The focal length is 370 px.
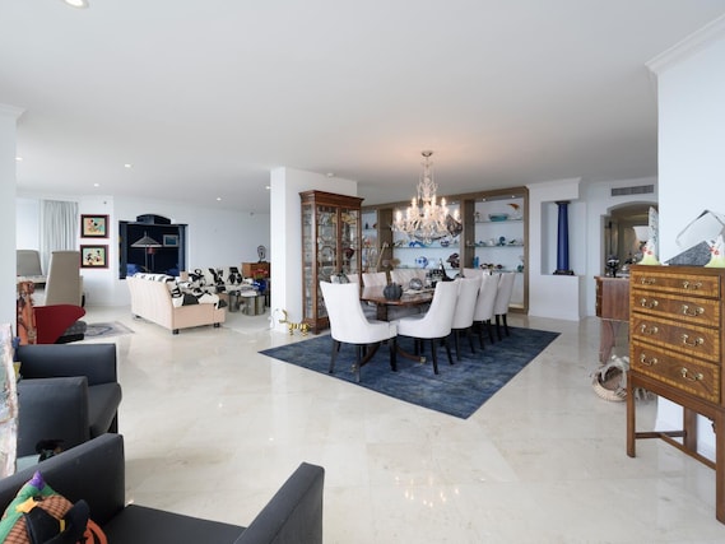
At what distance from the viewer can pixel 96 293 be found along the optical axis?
27.5 ft

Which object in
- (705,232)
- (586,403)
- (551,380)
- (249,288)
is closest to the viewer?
(705,232)

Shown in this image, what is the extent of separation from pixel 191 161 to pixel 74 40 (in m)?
3.00

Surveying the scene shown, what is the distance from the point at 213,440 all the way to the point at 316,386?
1106 mm

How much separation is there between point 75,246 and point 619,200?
439 inches

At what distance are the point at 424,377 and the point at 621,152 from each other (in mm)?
3919

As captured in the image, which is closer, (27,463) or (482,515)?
(27,463)

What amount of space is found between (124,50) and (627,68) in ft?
11.1

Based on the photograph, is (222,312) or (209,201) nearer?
(222,312)

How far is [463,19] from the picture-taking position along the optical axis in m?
2.03

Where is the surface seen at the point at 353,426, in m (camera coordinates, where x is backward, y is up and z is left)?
(-2.58, -1.09, 0.06)

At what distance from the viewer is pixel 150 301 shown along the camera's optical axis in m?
5.99

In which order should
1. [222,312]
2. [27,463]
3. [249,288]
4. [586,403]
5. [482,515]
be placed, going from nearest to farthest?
[27,463], [482,515], [586,403], [222,312], [249,288]

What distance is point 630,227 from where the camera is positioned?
11.3 metres

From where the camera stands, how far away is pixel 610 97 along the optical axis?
308cm

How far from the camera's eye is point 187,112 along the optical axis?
3.32 metres

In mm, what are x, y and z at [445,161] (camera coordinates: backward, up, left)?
(-5025, 1517, -1134)

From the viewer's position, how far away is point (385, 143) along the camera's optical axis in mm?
4209

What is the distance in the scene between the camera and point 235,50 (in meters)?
2.32

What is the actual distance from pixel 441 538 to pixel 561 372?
271 cm

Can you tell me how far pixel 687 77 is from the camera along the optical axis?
7.47ft

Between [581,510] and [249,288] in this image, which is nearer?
[581,510]

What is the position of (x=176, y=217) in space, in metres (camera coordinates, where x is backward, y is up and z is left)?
(-9.47, 1.42, 4.83)
